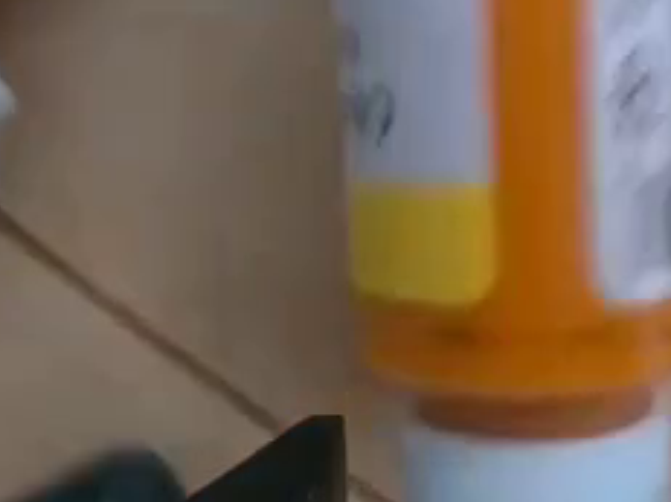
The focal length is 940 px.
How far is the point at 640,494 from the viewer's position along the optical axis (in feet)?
0.284

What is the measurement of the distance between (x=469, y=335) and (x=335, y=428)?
0.025 m

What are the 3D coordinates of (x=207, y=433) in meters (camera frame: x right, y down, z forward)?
(-0.015, 0.022, 0.116)

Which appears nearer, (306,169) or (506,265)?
(506,265)

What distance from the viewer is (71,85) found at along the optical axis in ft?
0.362

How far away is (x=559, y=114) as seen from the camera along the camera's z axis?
0.254ft

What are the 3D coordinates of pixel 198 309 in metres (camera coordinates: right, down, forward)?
(-0.015, 0.007, 0.113)

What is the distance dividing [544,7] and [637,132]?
0.013 metres

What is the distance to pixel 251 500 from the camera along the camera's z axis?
0.271ft

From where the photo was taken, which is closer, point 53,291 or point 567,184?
point 567,184

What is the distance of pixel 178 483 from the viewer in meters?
0.116

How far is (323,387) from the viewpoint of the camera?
4.49 inches

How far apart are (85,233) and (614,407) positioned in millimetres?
63

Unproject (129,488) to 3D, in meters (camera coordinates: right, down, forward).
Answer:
(-0.023, 0.027, 0.109)

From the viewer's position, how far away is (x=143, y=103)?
0.110 metres

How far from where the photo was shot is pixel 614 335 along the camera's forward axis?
3.18 inches

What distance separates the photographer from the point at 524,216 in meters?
0.079

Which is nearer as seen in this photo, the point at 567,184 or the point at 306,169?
the point at 567,184

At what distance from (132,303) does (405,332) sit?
0.133ft
